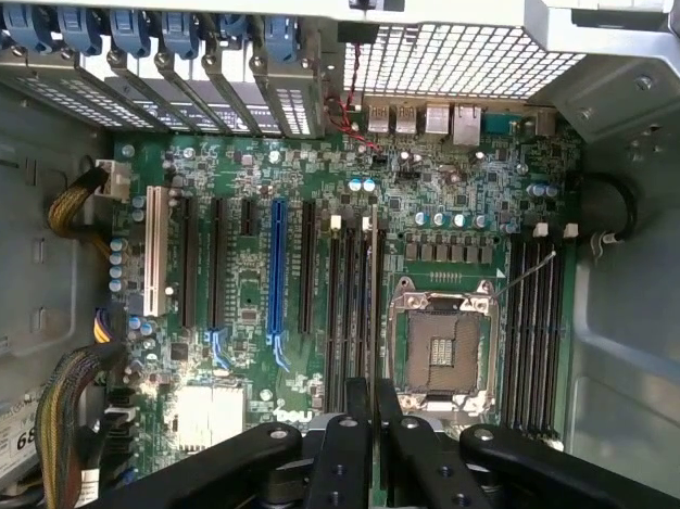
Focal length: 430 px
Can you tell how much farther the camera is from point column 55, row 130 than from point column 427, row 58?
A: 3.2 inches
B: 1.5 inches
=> B
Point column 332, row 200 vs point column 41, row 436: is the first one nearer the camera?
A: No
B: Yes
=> A
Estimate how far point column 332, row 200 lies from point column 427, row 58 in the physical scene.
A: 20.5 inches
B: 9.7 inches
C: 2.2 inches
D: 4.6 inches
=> D
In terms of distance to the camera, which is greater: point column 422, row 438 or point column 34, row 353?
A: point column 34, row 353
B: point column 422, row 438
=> A
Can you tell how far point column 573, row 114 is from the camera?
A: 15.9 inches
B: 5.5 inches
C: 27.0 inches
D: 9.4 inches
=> D
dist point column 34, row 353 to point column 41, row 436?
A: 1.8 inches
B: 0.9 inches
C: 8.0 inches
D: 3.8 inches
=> A
